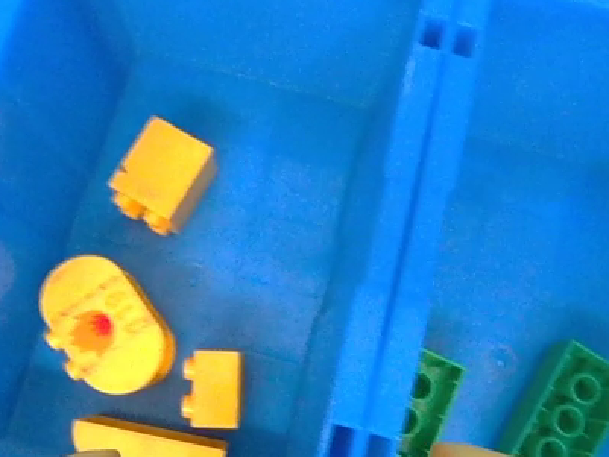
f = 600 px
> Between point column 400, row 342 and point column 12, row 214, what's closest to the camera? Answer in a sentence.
It's point column 400, row 342.
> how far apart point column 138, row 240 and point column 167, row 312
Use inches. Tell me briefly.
~1.5 in
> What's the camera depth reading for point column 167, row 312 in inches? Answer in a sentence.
Its depth is about 11.1 in.
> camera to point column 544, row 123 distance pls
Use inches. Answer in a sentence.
I'd say 11.2 in.
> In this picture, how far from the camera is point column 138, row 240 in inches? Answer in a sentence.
I'd estimate 11.4 in.
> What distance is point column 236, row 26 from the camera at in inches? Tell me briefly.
Roughly 10.6 in.
